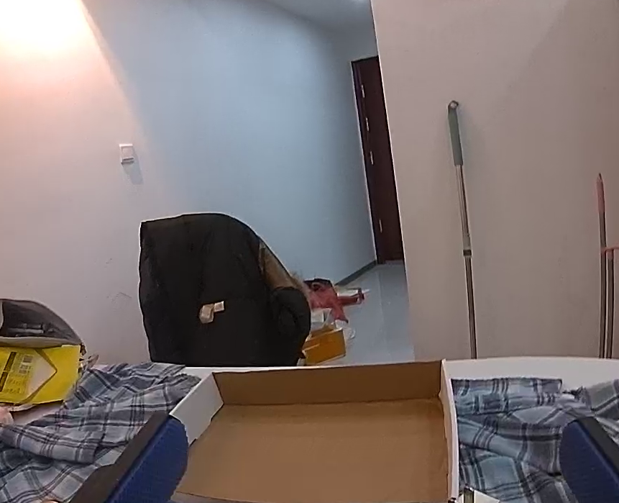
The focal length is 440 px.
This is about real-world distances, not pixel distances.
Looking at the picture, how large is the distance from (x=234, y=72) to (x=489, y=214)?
205.2cm

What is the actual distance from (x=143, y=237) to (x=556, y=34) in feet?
5.452

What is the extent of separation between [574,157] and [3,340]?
64.82 inches

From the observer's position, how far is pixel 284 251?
126.80 inches

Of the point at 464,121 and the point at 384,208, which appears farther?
the point at 384,208

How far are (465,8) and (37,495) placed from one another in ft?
5.763

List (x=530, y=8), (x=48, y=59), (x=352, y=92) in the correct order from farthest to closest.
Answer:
(x=352, y=92) → (x=48, y=59) → (x=530, y=8)

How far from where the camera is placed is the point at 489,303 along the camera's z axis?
5.010 ft

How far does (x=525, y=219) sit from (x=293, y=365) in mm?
1014

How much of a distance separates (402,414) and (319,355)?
1.999m

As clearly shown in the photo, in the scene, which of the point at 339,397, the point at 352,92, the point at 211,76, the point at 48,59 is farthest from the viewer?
the point at 352,92

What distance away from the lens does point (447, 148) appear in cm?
152.8

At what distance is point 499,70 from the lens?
1.375 m

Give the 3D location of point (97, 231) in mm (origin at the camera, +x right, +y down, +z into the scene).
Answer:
(-992, -109, 1895)

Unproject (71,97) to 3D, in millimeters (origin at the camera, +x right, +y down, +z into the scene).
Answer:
(-1119, -723, 1755)

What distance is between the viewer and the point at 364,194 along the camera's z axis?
176.88 inches

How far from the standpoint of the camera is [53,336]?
69.1 centimetres

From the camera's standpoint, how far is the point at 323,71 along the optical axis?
3.839 m

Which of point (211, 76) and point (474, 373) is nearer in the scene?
point (474, 373)

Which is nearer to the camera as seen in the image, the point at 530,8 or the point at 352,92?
the point at 530,8

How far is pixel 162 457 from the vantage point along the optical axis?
0.295 feet

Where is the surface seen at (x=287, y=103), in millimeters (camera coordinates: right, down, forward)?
(-195, -1151, 3332)

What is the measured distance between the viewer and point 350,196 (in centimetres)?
419.0
